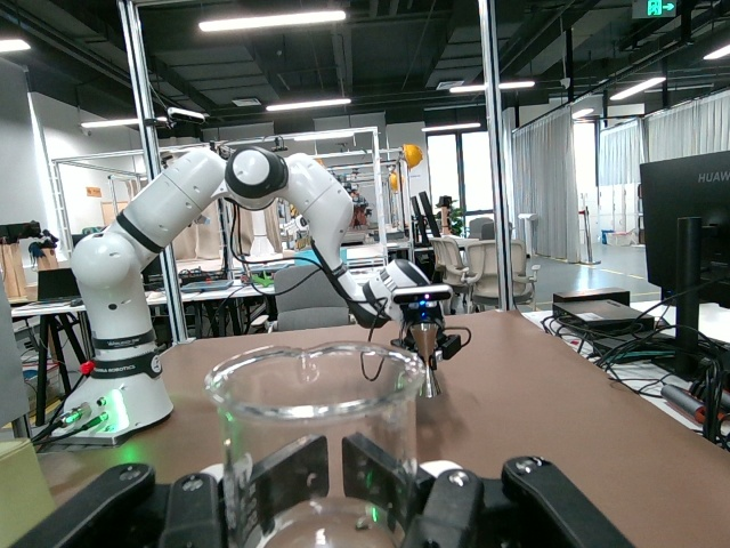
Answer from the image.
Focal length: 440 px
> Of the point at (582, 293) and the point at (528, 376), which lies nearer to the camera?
point at (528, 376)
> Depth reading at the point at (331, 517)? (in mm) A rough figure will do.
93
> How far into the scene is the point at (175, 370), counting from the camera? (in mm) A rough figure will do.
1258
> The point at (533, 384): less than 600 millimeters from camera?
No
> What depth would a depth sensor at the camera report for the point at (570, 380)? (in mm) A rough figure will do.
932
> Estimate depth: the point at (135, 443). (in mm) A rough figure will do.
832
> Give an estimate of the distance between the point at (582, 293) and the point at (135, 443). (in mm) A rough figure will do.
1357
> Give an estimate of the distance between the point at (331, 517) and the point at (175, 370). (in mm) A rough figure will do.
1304
